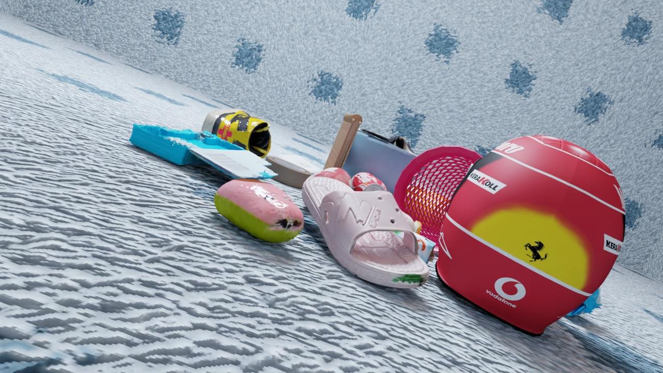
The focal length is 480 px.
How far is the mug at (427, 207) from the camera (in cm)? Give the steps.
Edge pixels: (438, 186), (438, 231)
Actual size across the view: about 10.1 cm
Size in pixels = 231 - 186 = 45 px
Depth = focal length * actual size / size in pixels = 480 * 10.1 / 45 = 107.7 cm
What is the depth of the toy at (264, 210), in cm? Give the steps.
Edge pixels: (220, 186), (300, 232)
Actual size across the view: about 9.7 cm
Size in pixels = sqrt((300 - 220)^2 + (232 - 186)^2) = 92 px
Depth = focal length * actual size / size in pixels = 480 * 9.7 / 92 = 50.6 cm
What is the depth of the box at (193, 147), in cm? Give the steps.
Edge pixels: (129, 139), (277, 174)
Actual size across the view: about 24.4 cm
Size in pixels = sqrt((277 - 129)^2 + (174 - 139)^2) = 152 px
Depth = focal length * actual size / size in pixels = 480 * 24.4 / 152 = 77.1 cm
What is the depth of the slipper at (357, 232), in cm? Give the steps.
Edge pixels: (305, 180), (425, 281)
Actual size across the view: about 18.8 cm
Size in pixels = sqrt((425 - 305)^2 + (281 - 180)^2) = 157 px
Depth = focal length * actual size / size in pixels = 480 * 18.8 / 157 = 57.5 cm
